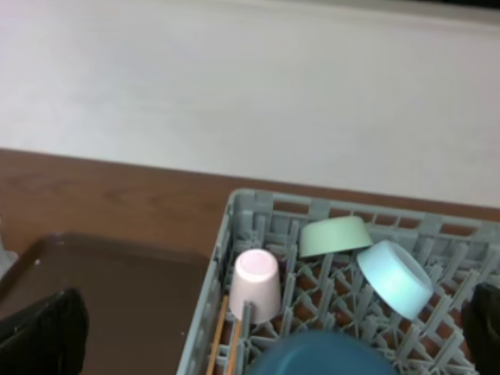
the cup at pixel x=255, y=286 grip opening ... 6 cm
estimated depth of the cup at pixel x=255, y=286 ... 50 cm
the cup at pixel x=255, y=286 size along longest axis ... 10 cm
